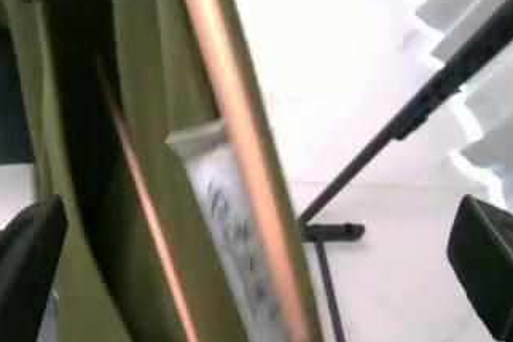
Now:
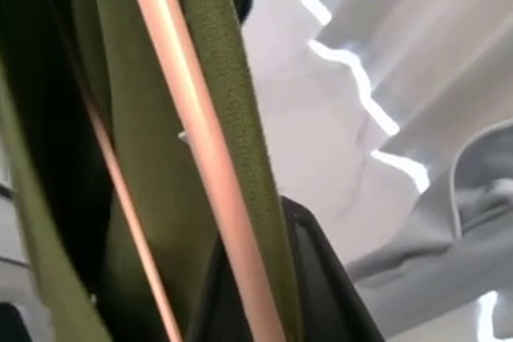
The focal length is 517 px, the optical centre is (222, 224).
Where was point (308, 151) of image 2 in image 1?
[422, 266]
